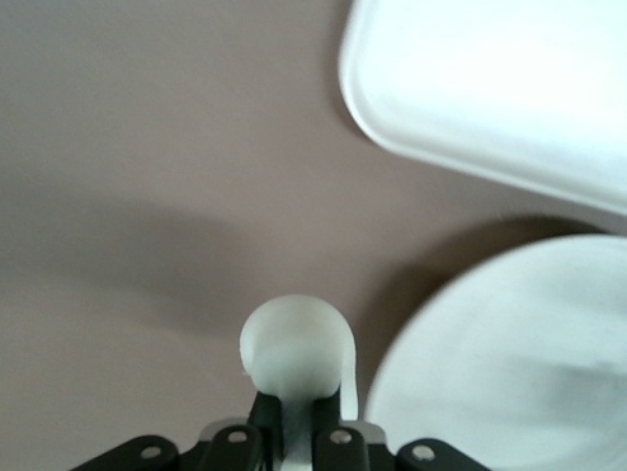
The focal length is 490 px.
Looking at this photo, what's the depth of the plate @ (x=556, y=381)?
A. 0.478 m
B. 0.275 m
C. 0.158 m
B

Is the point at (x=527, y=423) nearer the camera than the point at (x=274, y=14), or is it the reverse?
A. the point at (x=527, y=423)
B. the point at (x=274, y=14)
B

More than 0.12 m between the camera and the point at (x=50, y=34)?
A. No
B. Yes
B

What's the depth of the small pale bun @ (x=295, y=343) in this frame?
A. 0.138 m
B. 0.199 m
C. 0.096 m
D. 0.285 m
A

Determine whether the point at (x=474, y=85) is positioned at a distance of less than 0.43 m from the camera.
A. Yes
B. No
A

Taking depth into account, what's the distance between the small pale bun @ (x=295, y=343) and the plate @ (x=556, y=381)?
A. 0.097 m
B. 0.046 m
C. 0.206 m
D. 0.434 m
C

